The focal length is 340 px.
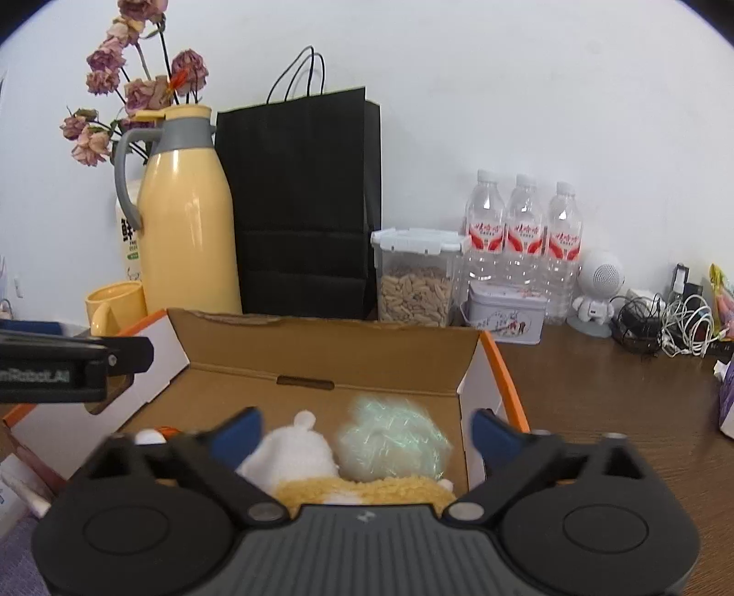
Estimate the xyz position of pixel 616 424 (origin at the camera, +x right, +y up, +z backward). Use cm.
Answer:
(24.2, -9.1, -25.8)

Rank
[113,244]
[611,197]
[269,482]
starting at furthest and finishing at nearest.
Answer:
[113,244], [611,197], [269,482]

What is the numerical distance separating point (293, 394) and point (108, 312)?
0.27 meters

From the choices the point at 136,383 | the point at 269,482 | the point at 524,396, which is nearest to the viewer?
the point at 269,482

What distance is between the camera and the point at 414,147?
480mm

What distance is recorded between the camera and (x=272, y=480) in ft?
0.51

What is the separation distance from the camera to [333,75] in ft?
1.48

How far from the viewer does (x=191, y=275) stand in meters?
0.37

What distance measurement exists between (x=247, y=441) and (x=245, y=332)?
0.22 meters

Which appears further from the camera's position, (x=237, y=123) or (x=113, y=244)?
(x=113, y=244)

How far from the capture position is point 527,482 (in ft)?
0.21

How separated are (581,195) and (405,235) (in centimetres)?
31.5

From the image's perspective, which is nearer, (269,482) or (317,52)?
(269,482)

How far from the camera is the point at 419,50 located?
40.7 centimetres

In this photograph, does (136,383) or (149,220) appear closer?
(136,383)

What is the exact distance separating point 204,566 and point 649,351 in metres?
0.59

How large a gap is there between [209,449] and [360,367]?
0.751 feet

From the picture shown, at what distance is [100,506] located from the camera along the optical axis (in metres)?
0.04

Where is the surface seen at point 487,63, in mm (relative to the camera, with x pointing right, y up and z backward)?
(190, 425, -393)

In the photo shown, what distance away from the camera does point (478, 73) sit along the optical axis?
405mm

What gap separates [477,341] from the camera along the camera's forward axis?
11.27 inches

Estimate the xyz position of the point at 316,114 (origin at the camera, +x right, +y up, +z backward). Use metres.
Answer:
(-0.069, 0.291, -0.388)

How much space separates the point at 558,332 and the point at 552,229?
15.6 centimetres
